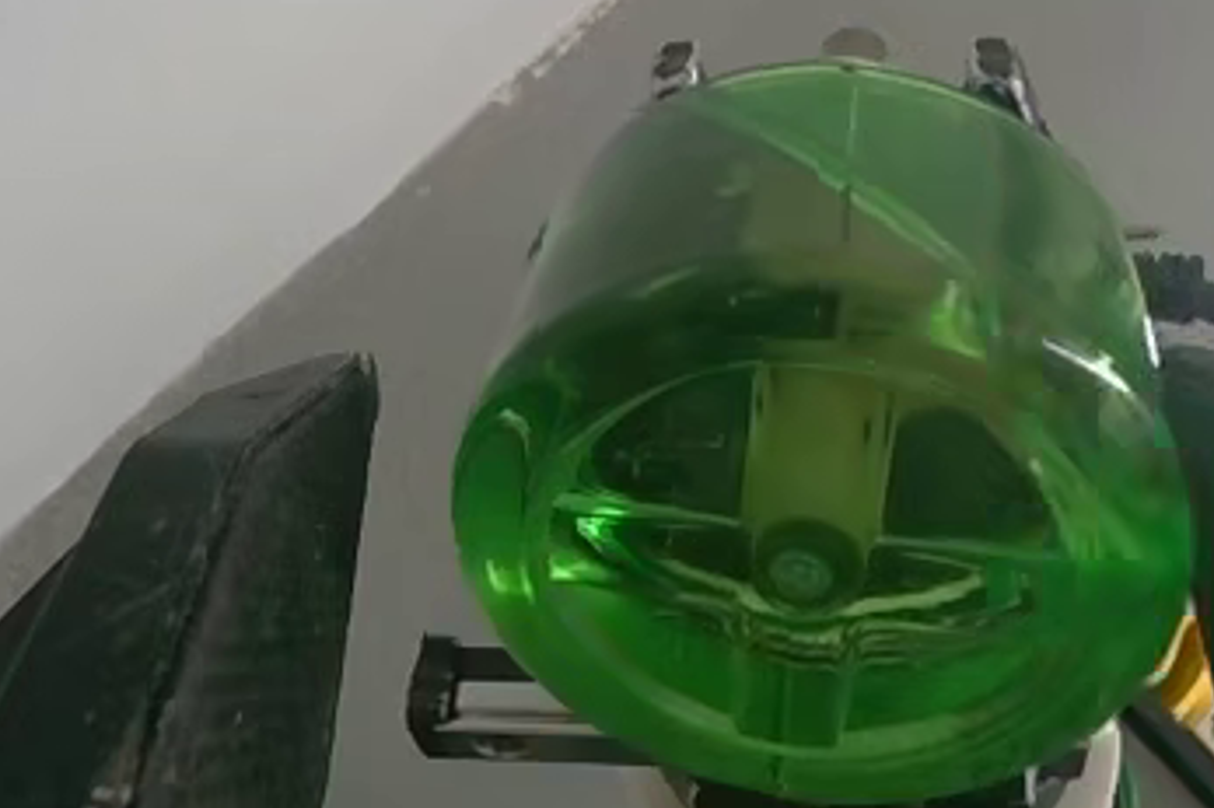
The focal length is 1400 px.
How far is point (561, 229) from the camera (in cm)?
10.3
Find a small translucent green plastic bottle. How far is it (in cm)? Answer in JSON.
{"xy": [827, 505], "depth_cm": 8.8}
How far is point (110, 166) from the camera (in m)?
0.403
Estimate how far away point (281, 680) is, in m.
0.080
